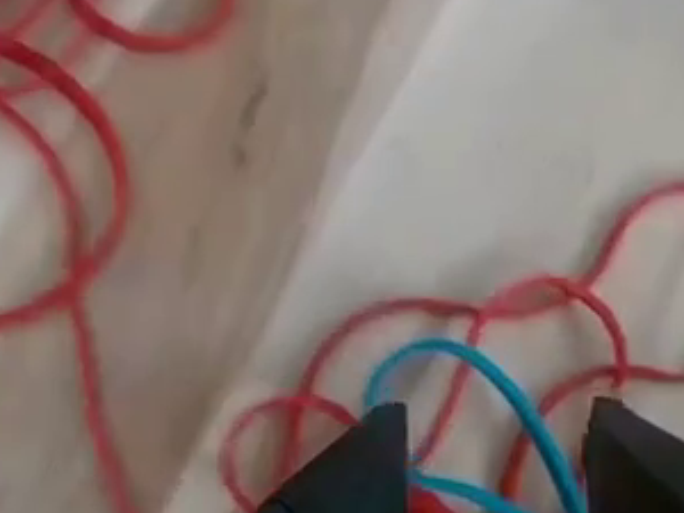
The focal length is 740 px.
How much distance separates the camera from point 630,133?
0.15m

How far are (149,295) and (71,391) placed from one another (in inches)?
0.74

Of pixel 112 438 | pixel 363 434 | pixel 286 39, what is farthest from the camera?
pixel 286 39

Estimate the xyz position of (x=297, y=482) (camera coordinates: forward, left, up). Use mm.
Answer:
(76, 4, -23)

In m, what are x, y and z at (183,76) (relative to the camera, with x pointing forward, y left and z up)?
(0.134, 0.027, 0.031)

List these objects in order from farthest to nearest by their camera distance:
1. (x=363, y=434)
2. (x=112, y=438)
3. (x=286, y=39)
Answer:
(x=286, y=39), (x=112, y=438), (x=363, y=434)

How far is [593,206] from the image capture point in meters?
0.14

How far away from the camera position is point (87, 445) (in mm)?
118

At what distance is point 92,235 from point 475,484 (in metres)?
0.08

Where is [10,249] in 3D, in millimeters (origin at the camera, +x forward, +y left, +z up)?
(122, 51, 1)

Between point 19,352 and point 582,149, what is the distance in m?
0.11

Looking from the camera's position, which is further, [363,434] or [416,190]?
[416,190]

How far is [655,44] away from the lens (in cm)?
15.6

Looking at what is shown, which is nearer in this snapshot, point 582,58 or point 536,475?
point 536,475

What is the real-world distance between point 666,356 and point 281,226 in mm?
79

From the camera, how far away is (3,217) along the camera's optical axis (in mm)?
123

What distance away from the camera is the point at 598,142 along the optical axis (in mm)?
148

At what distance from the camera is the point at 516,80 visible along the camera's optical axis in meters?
0.15

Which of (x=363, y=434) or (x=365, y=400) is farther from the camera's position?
(x=365, y=400)

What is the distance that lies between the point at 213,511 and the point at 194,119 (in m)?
0.07

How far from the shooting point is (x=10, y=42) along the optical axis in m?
0.13

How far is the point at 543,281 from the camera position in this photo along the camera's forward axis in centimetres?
13.7

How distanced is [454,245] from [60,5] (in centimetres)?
7.8
